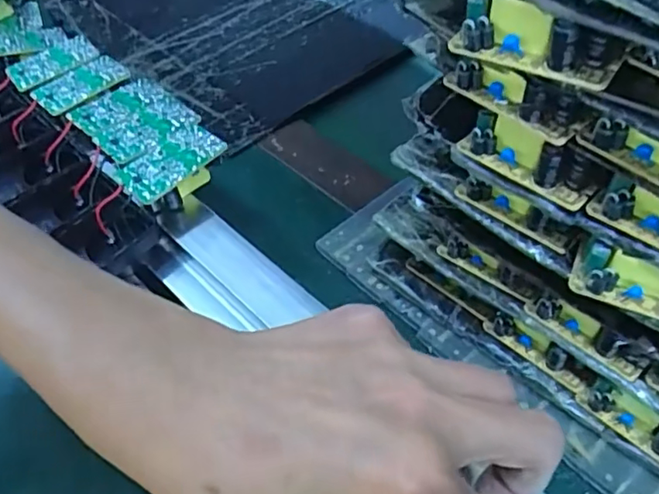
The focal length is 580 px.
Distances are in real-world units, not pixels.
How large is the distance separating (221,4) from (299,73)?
0.521 feet

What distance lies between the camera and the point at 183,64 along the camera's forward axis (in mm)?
560

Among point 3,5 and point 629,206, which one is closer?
point 629,206

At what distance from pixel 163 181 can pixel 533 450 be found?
24.9 centimetres

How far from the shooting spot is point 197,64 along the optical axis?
1.830 feet

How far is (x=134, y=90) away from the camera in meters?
0.41

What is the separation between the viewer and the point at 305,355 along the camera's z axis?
0.652 ft

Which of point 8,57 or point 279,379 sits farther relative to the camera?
point 8,57

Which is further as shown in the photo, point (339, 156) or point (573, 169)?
point (339, 156)

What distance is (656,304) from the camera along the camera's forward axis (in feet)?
0.84

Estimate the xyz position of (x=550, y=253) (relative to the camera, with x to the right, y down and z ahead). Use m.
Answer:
(0.106, 0.003, 0.281)

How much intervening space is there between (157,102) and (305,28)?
0.25 m

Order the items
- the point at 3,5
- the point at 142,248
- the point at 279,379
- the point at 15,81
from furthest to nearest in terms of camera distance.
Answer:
the point at 3,5, the point at 15,81, the point at 142,248, the point at 279,379

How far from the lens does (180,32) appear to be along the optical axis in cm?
59.8

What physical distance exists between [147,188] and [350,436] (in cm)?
22.2

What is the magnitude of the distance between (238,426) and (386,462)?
46 millimetres

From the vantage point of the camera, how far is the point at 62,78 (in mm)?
418

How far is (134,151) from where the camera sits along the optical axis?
36.9 centimetres

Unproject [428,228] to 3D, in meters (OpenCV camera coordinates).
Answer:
(0.062, -0.011, 0.366)

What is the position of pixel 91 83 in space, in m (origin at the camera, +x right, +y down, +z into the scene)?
(-0.170, -0.117, 0.412)

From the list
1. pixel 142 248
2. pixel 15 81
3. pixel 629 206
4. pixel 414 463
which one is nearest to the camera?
pixel 414 463

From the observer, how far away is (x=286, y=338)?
206mm

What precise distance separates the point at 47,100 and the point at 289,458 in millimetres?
342
